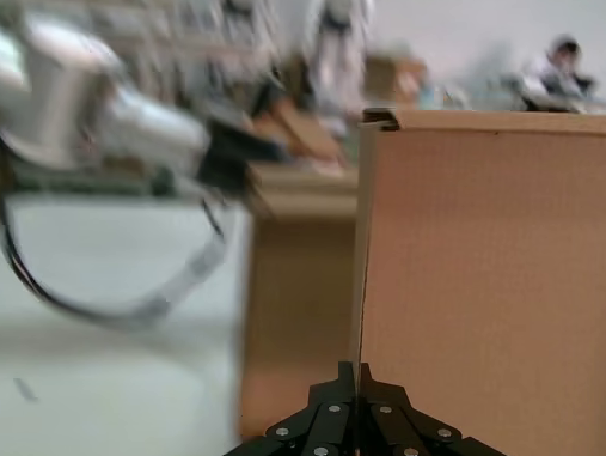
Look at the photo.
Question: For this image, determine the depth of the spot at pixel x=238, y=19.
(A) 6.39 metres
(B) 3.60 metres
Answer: B

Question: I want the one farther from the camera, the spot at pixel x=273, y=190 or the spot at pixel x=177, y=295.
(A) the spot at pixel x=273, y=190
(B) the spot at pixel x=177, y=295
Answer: B

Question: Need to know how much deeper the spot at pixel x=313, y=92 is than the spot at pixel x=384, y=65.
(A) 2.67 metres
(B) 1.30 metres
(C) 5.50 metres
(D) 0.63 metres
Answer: B

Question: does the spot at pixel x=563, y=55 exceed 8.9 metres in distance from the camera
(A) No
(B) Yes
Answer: A

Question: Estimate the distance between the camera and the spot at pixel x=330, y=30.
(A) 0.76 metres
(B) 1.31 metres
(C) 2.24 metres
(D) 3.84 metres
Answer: D

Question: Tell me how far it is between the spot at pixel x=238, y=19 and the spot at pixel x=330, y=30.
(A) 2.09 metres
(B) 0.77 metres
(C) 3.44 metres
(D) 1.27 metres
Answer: B

